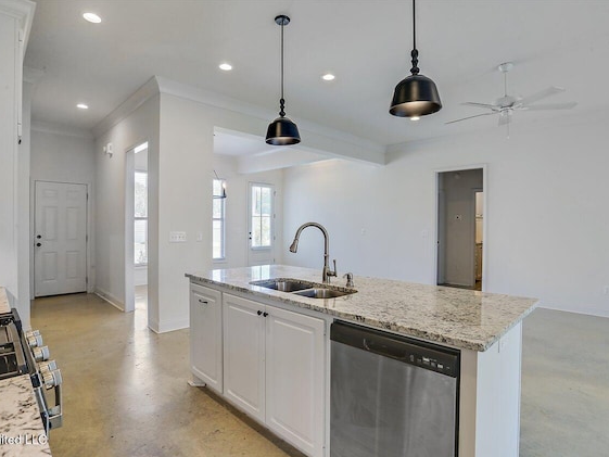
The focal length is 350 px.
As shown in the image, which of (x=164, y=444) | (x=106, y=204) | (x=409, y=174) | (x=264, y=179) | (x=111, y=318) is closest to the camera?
(x=164, y=444)

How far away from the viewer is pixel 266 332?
6.46 ft

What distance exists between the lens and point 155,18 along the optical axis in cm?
268

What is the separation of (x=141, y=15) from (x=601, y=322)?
6077 millimetres

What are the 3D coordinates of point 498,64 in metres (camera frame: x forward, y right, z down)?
(3.42, 1.88, -1.59)

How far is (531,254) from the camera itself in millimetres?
5355

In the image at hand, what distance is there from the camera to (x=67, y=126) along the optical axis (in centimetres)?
571

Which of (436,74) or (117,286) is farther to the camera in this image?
(117,286)

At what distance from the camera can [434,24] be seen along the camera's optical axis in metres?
2.73

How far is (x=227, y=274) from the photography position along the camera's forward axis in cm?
267

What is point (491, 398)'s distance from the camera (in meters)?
1.35

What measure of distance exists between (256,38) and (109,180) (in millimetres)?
3690

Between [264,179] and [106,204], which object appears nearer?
[106,204]

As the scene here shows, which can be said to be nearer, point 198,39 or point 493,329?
point 493,329

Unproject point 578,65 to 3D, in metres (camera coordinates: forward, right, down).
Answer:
(3.46, 2.67, -1.59)

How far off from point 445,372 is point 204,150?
3698mm

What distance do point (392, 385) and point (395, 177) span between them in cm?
594

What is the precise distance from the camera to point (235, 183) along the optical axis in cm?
826

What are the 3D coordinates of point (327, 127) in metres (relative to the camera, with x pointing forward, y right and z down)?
(5.68, 0.37, -1.64)

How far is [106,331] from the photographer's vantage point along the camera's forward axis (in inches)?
155

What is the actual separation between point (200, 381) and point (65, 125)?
16.9 feet

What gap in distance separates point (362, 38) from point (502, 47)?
125 cm

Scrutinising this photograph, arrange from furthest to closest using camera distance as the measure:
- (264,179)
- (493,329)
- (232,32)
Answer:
(264,179)
(232,32)
(493,329)
